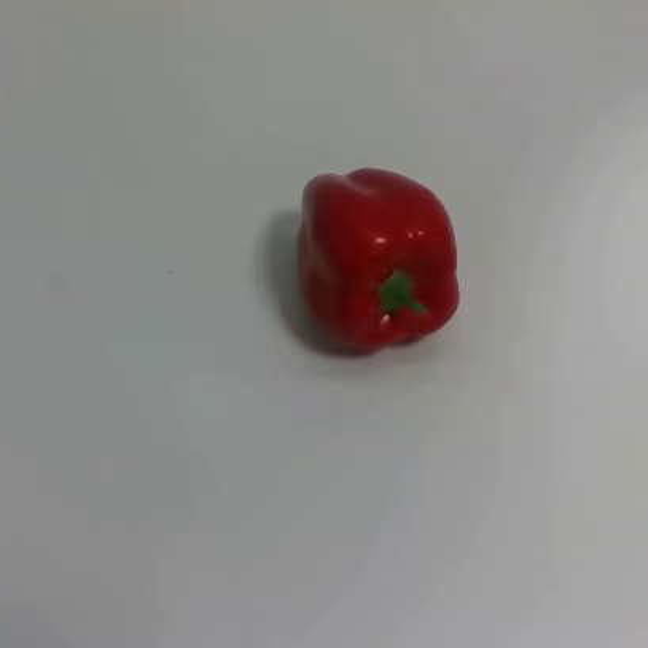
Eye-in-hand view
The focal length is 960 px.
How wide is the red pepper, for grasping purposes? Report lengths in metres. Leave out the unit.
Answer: 0.072
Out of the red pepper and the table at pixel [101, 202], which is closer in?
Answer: red pepper
